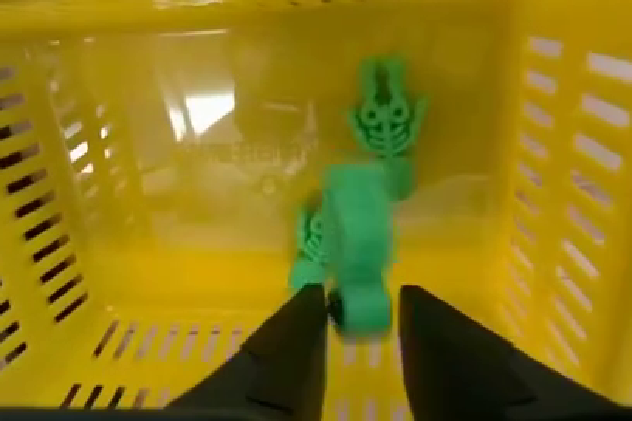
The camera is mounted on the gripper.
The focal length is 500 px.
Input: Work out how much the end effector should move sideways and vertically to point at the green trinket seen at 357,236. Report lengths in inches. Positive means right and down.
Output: -0.1, -0.8
